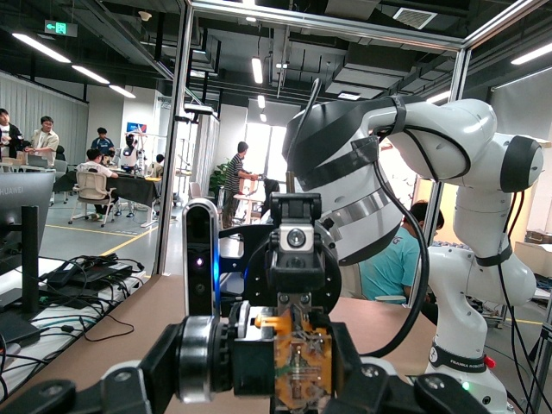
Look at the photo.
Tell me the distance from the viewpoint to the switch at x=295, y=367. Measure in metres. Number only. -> 0.131
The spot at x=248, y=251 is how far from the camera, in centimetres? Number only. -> 22.9
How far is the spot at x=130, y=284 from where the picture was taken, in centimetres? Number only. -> 135.9
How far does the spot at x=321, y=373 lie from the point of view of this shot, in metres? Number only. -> 0.131
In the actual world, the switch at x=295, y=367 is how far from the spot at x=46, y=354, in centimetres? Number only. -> 95.5
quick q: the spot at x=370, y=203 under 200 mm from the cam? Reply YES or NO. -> NO
